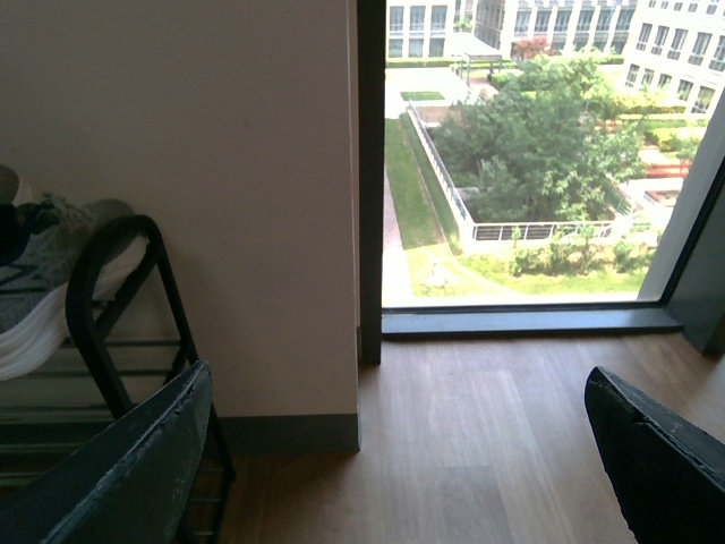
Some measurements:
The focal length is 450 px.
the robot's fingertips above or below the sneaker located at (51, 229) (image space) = below
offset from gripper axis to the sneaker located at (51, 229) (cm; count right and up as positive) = -29.9, -10.0
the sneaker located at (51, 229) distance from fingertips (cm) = 43.9
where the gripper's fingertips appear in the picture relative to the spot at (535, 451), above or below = above
